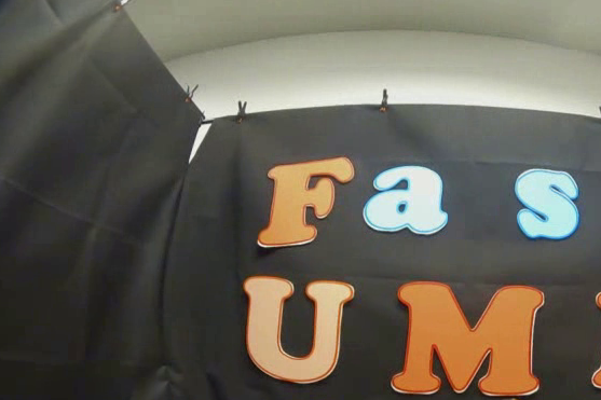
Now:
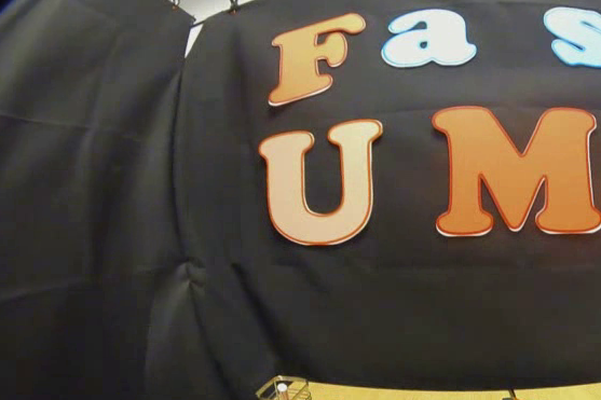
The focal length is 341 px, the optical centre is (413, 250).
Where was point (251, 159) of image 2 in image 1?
[236, 288]
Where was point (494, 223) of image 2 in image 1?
[441, 385]
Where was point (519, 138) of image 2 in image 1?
[472, 314]
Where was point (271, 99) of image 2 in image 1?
[260, 240]
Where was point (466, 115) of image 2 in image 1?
[428, 290]
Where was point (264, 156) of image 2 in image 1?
[248, 294]
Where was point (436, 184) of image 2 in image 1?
[395, 348]
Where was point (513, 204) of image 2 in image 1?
[459, 371]
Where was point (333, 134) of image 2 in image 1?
[311, 289]
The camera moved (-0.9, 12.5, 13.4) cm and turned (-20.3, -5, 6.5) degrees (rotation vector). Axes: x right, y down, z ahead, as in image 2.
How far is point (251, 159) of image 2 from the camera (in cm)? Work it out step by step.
In image 1: (236, 288)
Lens distortion: too large to triangulate
Depth ≈ 76.5 cm
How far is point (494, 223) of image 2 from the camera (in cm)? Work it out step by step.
In image 1: (441, 385)
Lens distortion: too large to triangulate
Depth ≈ 68.1 cm
